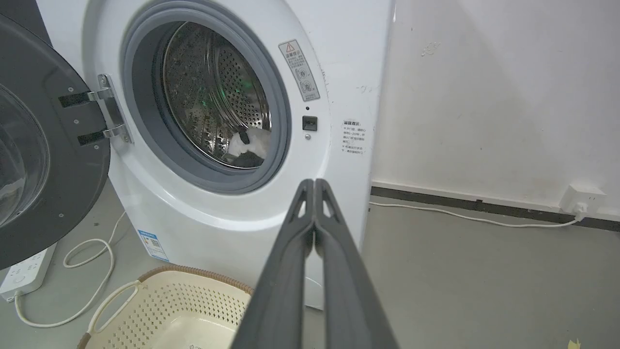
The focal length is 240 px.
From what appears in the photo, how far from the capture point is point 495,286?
63.1 cm

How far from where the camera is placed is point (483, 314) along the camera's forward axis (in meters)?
0.571

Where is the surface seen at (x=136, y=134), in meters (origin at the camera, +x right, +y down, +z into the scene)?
(-0.365, -0.081, 0.495)

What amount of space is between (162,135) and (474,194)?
39.57 inches

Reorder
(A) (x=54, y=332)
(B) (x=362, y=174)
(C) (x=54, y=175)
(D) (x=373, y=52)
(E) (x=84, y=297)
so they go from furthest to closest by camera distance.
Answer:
(E) (x=84, y=297), (A) (x=54, y=332), (C) (x=54, y=175), (B) (x=362, y=174), (D) (x=373, y=52)

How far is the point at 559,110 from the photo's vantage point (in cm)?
66.8

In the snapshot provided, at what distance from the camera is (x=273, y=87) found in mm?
348

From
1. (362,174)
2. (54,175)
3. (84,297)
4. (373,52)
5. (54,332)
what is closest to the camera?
(373,52)

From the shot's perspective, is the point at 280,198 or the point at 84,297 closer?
the point at 280,198

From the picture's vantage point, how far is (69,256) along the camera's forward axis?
2.490ft

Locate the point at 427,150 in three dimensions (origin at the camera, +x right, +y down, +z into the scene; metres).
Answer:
(0.426, -0.076, 0.843)

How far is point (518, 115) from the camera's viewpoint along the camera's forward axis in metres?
0.706

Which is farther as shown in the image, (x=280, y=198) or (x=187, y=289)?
(x=187, y=289)

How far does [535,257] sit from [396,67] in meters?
0.733

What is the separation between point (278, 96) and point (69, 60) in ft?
1.406

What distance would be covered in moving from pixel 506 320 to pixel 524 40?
73.6 cm

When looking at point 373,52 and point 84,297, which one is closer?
point 373,52

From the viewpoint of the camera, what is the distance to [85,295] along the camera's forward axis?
2.083ft

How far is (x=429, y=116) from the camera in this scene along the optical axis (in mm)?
788

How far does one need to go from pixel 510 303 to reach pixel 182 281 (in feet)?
2.701

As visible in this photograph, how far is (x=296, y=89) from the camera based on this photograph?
34.0cm

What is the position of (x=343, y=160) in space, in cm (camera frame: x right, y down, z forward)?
(5.2, -1.7, 34.9)

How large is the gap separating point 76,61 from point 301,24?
0.452 m
